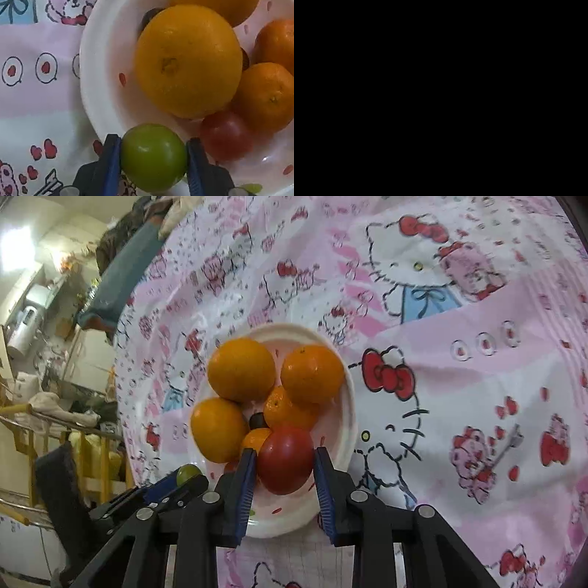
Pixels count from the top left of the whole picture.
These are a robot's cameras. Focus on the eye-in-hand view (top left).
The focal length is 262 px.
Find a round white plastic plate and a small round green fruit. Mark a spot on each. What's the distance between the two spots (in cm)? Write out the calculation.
Round white plastic plate: pixel (109, 78), depth ≈ 15.3 cm
Small round green fruit: pixel (152, 157), depth ≈ 10.5 cm
Gap across the image ≈ 4.2 cm
Depth gap = 15.3 − 10.5 = 4.8 cm
Total distance = √(gap across the image² + depth gap²) = √(4.2² + 4.8²) = 6.4 cm
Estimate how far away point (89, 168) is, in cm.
9.4
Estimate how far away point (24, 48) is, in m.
0.151
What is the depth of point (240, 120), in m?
0.144
